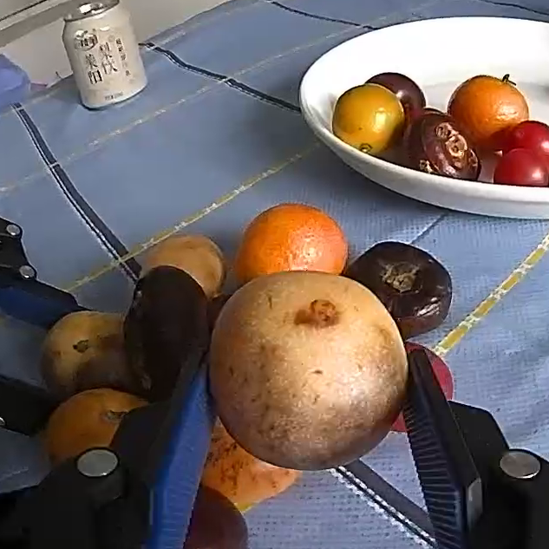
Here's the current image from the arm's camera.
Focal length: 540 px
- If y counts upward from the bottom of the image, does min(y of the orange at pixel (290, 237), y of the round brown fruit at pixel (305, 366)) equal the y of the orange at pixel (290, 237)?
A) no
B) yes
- A) no
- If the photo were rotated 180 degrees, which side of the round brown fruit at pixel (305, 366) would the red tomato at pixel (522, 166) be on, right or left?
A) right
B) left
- B) left
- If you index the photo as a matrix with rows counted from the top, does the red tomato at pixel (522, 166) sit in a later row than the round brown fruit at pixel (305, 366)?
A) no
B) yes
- A) no
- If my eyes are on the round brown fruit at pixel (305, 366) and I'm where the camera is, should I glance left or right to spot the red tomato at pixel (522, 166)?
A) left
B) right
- B) right
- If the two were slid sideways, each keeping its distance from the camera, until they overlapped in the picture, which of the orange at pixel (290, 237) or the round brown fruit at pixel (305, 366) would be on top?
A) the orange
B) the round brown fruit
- B) the round brown fruit
